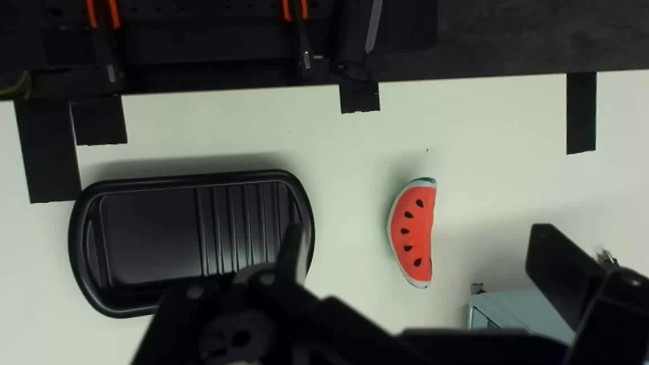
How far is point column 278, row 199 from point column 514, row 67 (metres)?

1.115

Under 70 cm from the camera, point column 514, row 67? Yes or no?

No

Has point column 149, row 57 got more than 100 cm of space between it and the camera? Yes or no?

No

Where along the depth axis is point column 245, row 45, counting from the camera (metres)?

0.505

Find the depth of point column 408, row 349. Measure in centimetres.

8.0

